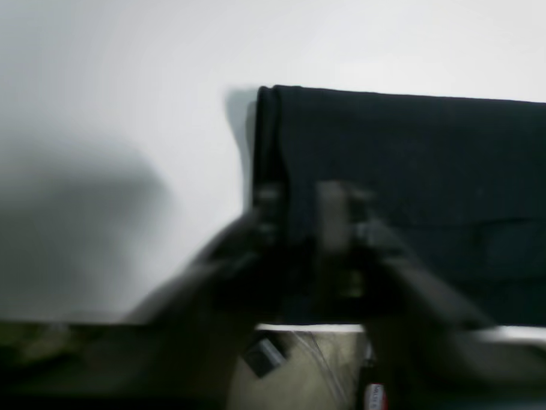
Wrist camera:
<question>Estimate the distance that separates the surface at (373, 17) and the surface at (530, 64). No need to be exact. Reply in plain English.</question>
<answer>approx 0.11 meters</answer>
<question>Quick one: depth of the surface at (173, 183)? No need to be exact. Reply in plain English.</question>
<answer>Estimated at 0.21 meters.</answer>
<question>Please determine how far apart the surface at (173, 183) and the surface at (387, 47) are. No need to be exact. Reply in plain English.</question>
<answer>About 0.17 meters, straight-line.</answer>
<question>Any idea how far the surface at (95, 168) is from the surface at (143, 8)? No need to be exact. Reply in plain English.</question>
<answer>Looks like 0.10 meters.</answer>
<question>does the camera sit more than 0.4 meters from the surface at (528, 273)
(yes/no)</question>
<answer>No.</answer>
